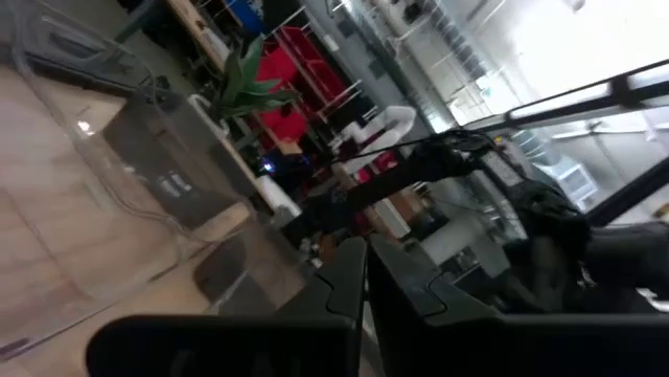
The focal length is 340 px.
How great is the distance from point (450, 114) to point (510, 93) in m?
0.948

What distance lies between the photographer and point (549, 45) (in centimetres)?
267.8

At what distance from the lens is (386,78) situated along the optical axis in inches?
176.13

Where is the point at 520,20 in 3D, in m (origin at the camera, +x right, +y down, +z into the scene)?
(1.528, -1.426, 2.797)

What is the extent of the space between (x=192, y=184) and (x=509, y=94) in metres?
3.595

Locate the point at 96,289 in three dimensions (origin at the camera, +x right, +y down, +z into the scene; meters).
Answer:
(-0.219, 0.089, 0.305)

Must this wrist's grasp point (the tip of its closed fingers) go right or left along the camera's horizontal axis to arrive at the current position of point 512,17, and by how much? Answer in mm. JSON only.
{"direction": "right", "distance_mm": 1485}

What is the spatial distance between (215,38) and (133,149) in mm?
2310

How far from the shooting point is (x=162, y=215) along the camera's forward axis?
47.5cm

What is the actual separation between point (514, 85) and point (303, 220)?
131.92 inches

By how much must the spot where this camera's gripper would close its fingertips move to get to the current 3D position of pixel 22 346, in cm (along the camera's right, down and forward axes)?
(-22.2, 8.5, 11.7)

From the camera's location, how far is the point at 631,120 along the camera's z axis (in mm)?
2451

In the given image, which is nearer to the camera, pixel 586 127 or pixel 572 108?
pixel 572 108

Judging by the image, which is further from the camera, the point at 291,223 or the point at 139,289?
the point at 291,223

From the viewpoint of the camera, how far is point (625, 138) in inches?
101.94

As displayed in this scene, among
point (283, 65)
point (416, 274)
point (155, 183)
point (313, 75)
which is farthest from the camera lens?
point (313, 75)

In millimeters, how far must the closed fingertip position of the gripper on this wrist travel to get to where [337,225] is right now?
624

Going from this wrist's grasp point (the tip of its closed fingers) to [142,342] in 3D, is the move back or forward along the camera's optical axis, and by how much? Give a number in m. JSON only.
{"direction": "back", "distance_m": 0.076}

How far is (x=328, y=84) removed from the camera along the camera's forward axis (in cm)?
362.3

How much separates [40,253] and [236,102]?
449mm

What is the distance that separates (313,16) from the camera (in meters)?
4.389

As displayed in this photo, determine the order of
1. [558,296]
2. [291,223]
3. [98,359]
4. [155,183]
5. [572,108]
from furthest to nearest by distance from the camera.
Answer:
[572,108], [291,223], [155,183], [558,296], [98,359]

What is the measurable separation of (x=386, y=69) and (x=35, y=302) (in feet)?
15.207

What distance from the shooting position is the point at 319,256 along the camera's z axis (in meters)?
0.748

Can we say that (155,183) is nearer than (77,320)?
No

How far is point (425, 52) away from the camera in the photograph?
159.19 inches

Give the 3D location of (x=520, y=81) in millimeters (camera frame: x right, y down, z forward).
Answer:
(1761, -1060, 3231)
